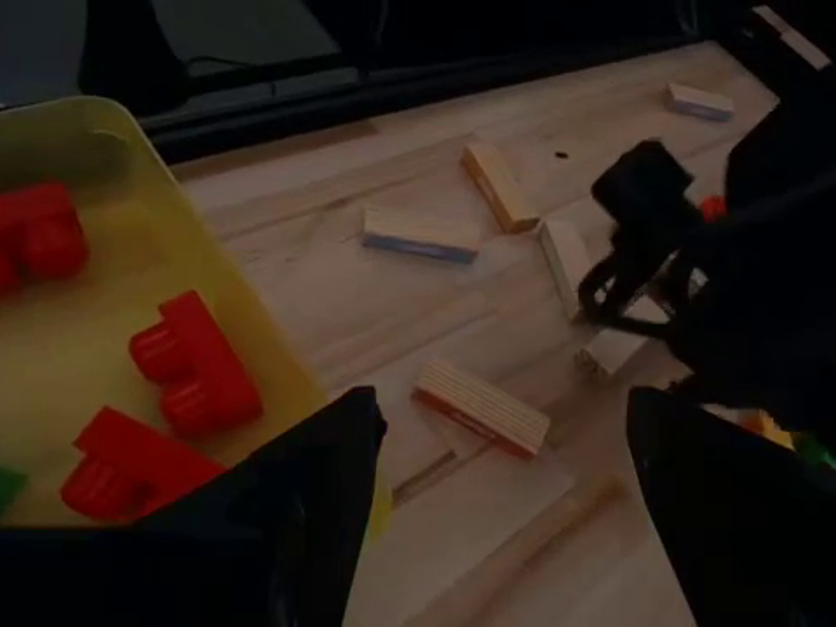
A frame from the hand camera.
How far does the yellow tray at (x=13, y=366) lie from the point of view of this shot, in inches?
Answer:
Depth: 10 inches.
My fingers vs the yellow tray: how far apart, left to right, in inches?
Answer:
Looks like 9 inches left.
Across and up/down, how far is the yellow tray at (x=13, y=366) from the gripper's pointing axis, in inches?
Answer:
You'd move 9 inches left and 2 inches down.
